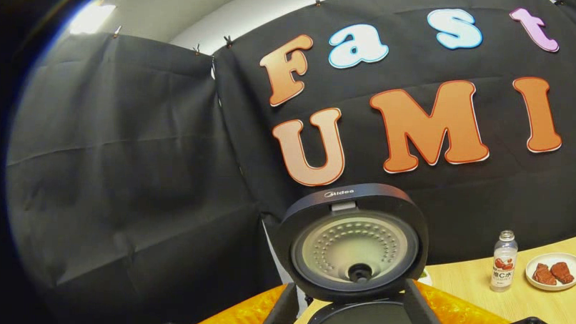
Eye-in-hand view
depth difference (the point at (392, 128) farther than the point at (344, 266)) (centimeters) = 36
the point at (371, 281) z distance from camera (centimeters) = 34
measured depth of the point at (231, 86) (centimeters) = 119
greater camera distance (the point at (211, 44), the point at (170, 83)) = point at (211, 44)
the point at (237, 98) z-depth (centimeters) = 117
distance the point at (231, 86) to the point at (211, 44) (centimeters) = 49
